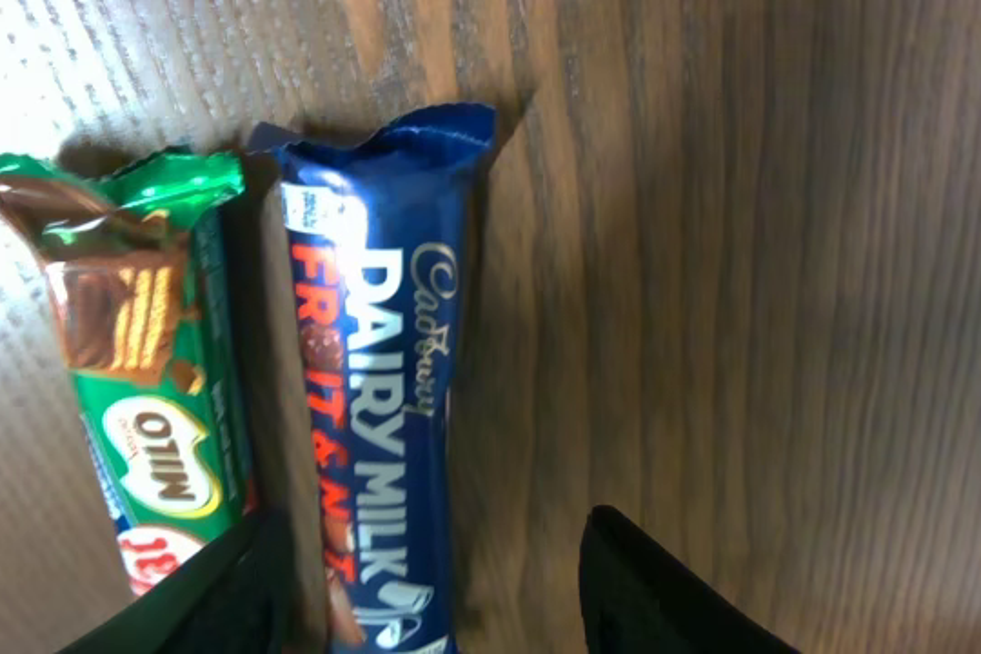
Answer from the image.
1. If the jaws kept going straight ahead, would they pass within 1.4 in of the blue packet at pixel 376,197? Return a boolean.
False
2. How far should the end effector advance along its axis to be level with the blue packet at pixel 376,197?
Looking down the gripper's axis, the fingertips are behind the blue packet at pixel 376,197 by 2.4 cm.
